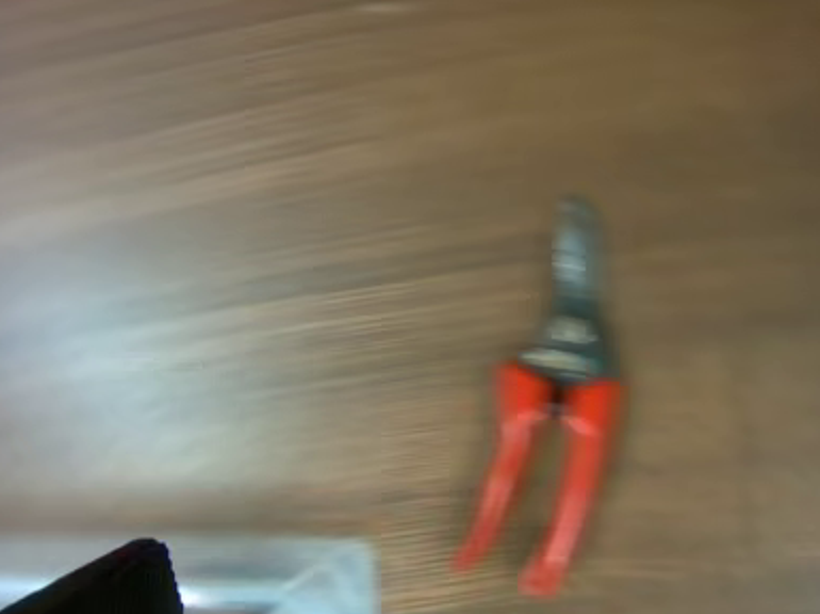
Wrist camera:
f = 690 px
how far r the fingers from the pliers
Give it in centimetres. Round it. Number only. 21
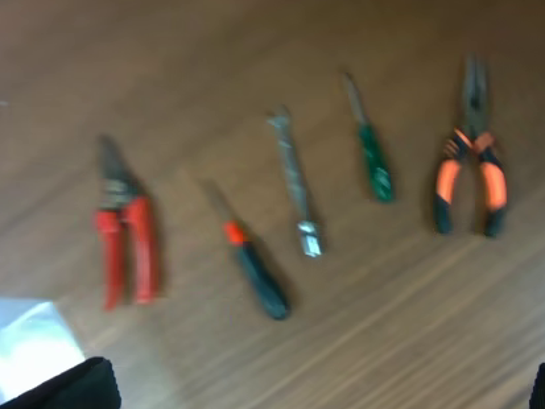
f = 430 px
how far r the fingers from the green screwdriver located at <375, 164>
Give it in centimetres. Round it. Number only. 30
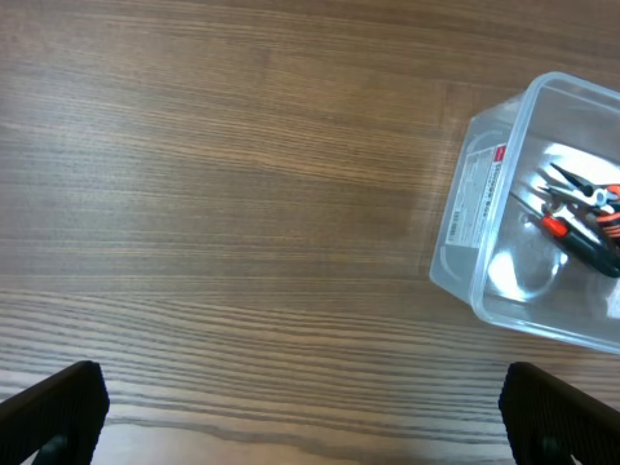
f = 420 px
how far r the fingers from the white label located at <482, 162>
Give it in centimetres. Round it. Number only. 29
